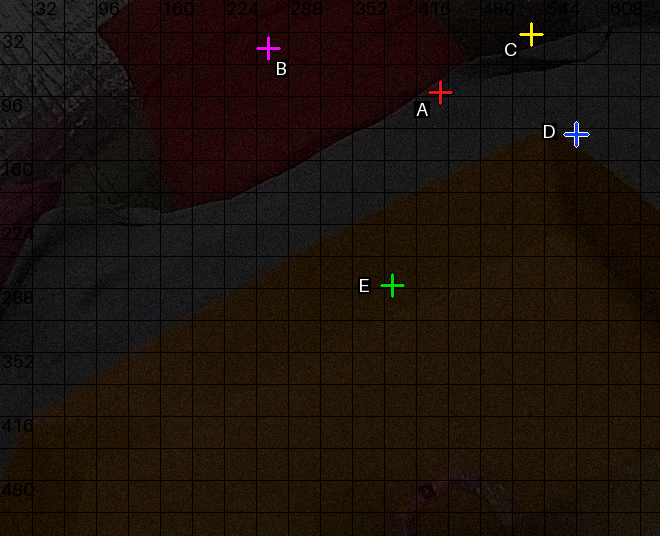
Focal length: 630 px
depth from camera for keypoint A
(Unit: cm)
Approx. 62.1 cm

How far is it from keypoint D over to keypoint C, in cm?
Approx. 56.2 cm

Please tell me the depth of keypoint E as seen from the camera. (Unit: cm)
Approx. 33.8 cm

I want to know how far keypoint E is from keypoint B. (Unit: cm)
Approx. 51.8 cm

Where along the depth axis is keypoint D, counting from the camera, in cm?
Approx. 41.1 cm

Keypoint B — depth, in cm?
Approx. 75.3 cm

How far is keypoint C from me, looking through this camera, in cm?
Approx. 88.5 cm

